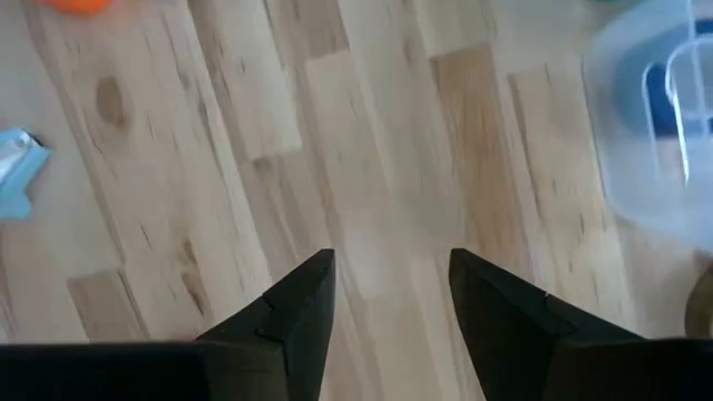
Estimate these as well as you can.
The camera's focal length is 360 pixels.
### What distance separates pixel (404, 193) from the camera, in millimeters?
About 228 mm.

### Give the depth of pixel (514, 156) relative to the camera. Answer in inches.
About 8.9 in.

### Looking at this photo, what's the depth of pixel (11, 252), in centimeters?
About 23.6 cm.

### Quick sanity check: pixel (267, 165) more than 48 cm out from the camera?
No.

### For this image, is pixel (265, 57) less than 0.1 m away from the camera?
No.

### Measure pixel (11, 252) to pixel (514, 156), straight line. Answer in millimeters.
About 335 mm.

